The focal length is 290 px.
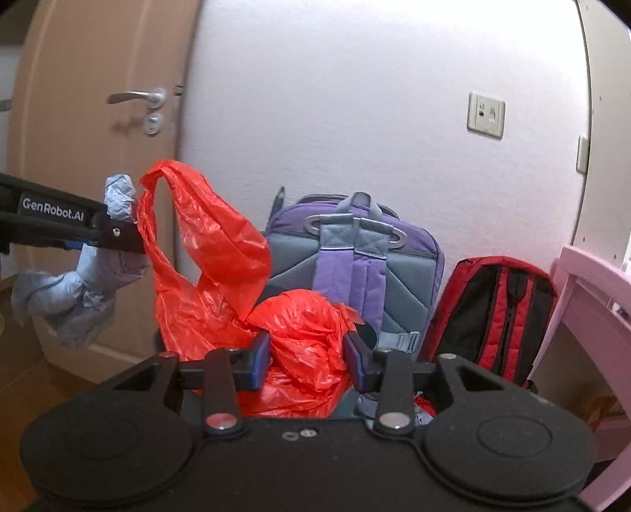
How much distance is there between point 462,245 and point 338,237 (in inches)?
13.02

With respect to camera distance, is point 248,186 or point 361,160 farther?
point 248,186

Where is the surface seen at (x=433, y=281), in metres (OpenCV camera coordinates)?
(0.201, 0.021, 0.445)

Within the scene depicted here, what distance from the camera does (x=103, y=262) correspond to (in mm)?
155

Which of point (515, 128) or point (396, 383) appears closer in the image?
point (396, 383)

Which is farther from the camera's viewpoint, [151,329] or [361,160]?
[151,329]

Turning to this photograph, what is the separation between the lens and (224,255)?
0.133 metres

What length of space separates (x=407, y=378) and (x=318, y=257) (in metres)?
0.361

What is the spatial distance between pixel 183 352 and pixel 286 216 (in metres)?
0.349

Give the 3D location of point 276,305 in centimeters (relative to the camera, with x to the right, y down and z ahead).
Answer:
(-1.6, 1.8, 14.5)

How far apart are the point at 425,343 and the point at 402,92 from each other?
0.543m

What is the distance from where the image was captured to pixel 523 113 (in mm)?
446

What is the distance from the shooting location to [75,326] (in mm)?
160

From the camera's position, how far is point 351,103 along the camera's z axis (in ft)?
1.822

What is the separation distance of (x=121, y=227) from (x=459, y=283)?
580 millimetres

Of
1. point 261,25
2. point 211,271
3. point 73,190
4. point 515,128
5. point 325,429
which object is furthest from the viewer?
point 73,190

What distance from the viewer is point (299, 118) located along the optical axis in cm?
59.4

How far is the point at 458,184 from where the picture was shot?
21.56 inches

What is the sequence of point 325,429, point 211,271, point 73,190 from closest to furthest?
point 325,429 → point 211,271 → point 73,190

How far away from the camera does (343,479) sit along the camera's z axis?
4.2 centimetres

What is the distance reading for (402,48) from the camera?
1.574 feet

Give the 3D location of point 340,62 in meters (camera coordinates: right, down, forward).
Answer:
(0.068, -0.453, 0.527)

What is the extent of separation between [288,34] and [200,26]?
0.864ft
